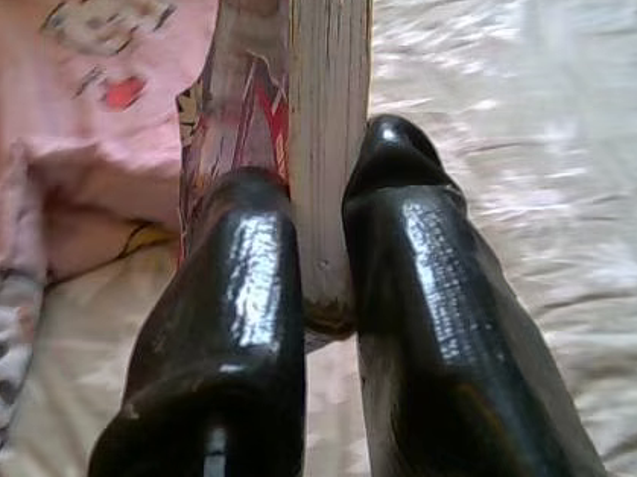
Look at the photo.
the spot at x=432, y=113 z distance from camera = 704 mm.
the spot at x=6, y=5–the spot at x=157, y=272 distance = 622 mm.
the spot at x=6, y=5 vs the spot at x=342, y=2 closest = The spot at x=342, y=2.
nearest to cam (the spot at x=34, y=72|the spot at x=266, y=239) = The spot at x=266, y=239.
